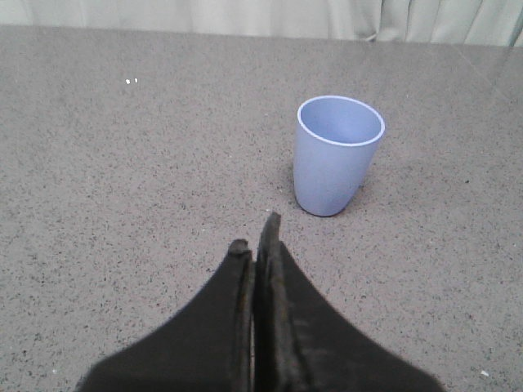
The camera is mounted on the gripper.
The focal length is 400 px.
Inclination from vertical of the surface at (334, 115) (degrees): 10°
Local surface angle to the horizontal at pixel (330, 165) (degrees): 84°
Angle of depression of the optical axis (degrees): 45°
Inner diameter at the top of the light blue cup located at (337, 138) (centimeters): 7.3 cm
